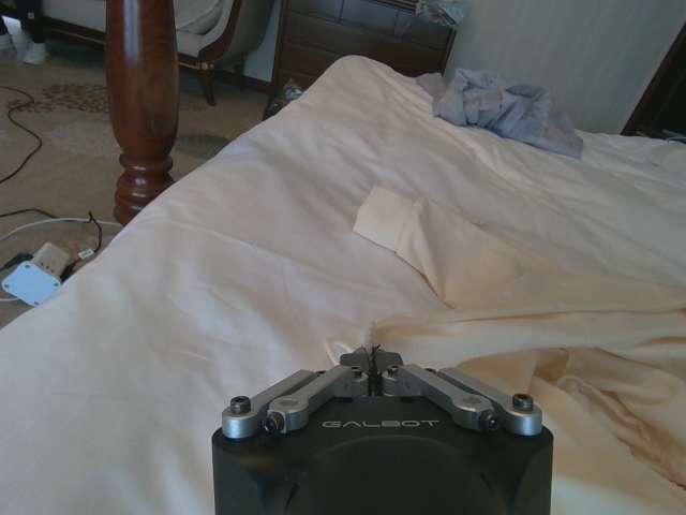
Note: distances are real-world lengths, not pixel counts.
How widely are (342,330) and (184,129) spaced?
2373mm

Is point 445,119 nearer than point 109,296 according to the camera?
No

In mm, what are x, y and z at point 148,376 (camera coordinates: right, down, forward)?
(-107, 61, 229)

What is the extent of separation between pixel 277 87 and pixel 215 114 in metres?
0.539

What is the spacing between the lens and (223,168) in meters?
0.480

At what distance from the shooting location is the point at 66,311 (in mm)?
250

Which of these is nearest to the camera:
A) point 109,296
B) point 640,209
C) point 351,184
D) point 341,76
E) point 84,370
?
point 84,370

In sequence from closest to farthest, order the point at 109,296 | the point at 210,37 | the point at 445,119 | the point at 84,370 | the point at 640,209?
the point at 84,370
the point at 109,296
the point at 640,209
the point at 445,119
the point at 210,37

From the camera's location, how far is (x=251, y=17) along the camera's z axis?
278.3 cm

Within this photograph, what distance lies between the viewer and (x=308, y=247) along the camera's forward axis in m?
0.385

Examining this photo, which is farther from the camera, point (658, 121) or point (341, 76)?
point (658, 121)

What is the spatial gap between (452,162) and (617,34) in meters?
3.331

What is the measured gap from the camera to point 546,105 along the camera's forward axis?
1128 mm

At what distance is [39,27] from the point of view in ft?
8.879

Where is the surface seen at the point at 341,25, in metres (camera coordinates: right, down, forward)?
(-0.022, -1.571, 2.779)

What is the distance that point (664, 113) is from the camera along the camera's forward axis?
309.7cm

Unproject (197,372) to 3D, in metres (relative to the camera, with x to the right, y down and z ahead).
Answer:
(-0.083, 0.062, 0.240)

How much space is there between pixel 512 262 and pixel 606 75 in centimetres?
362.0

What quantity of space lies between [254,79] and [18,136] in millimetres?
2011

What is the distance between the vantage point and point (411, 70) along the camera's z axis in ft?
9.412

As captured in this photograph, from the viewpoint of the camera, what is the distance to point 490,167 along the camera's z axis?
0.781 meters

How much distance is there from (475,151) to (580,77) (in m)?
3.083

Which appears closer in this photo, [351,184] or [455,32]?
[351,184]
